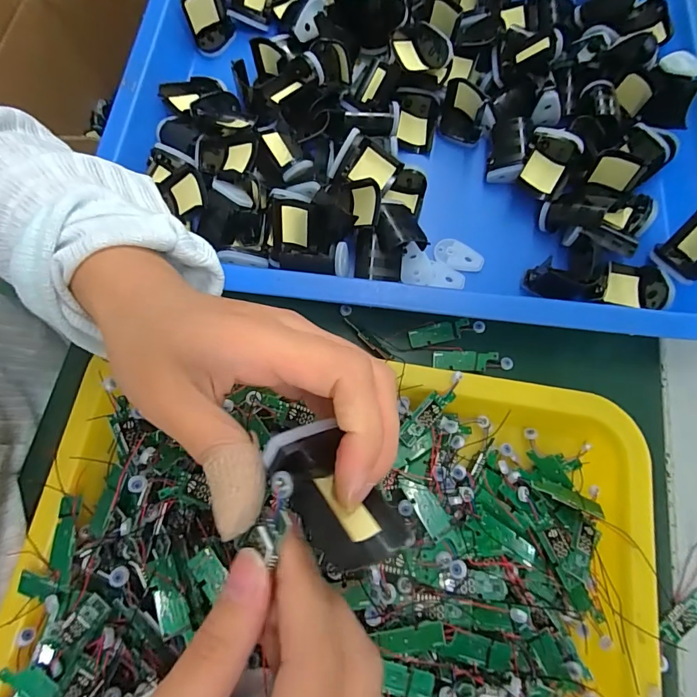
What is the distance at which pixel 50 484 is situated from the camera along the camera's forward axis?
238 millimetres

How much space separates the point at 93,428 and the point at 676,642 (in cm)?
34.9

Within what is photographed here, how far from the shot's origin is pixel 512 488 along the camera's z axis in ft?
0.835

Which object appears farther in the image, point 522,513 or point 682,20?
point 682,20

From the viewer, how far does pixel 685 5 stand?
1.051ft

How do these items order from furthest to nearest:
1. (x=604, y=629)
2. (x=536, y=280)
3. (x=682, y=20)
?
(x=682, y=20)
(x=536, y=280)
(x=604, y=629)

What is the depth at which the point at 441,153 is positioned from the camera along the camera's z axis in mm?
333

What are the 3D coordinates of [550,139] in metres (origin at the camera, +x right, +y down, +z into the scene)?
(0.141, -0.146, 0.285)

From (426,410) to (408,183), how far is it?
17.0 centimetres

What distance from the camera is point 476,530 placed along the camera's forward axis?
22.8 centimetres

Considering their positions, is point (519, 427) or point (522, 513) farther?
point (519, 427)

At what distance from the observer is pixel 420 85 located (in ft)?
1.007

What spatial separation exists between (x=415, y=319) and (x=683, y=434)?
0.611 ft

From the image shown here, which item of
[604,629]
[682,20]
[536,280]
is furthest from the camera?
[682,20]

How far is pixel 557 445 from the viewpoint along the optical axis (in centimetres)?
27.6

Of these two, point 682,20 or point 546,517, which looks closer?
point 546,517

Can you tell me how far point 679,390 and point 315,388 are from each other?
0.275m

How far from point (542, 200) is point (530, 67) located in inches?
4.26

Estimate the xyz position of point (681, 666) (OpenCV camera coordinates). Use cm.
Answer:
(18.4, 17.4, 24.5)

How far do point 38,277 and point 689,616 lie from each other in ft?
1.240

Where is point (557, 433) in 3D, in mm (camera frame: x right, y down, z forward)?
(133, 53, 273)

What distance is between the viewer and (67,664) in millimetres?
223

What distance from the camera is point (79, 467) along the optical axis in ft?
0.813
